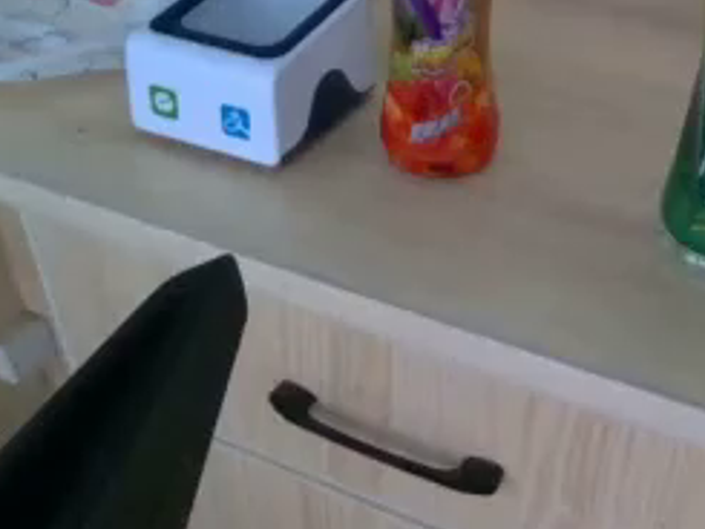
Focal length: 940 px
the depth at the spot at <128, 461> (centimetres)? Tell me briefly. Seen from the camera, the spot at <128, 461> lies at a depth of 9.2 centimetres.
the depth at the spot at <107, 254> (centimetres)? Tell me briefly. Seen from the camera, the spot at <107, 254> lies at a depth of 52.2 centimetres.
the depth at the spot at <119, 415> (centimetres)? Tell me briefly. Seen from the camera, the spot at <119, 415> lies at a depth of 9.8 centimetres.
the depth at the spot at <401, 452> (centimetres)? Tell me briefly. Seen from the camera, the spot at <401, 452> lies at a depth of 48.4 centimetres.
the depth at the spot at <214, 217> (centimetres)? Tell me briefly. Seen from the camera, the spot at <214, 217> lies at a depth of 50.0 centimetres.
